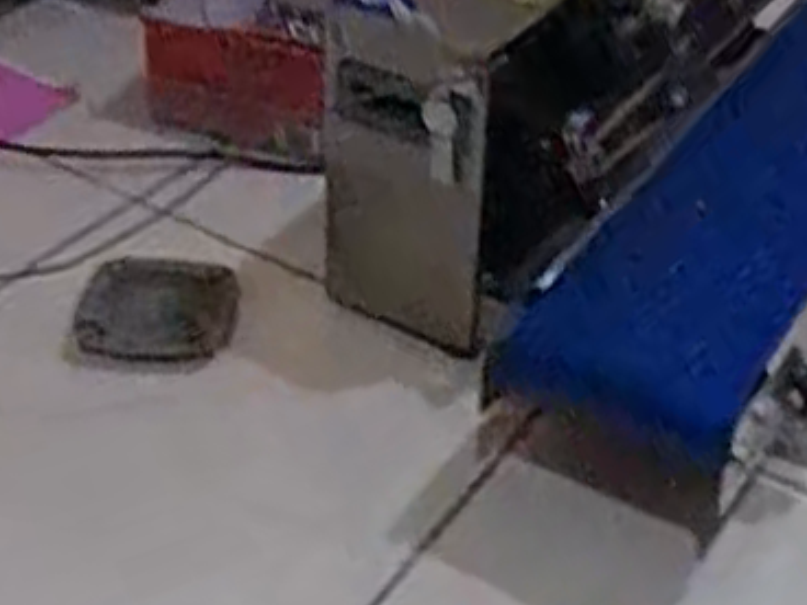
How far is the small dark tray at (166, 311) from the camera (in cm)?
102.1
